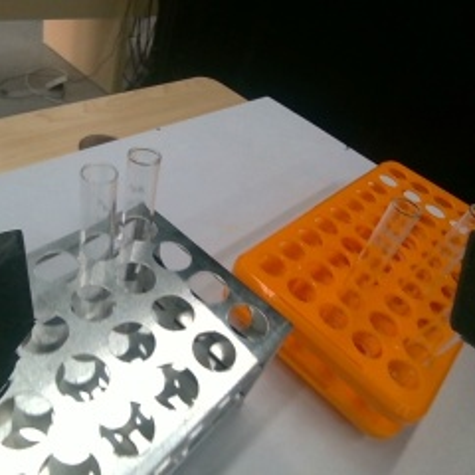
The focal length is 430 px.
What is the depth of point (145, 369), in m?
0.159
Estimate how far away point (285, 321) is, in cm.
19.4
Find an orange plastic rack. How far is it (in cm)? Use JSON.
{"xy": [369, 335], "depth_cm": 23.6}
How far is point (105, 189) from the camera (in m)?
0.175
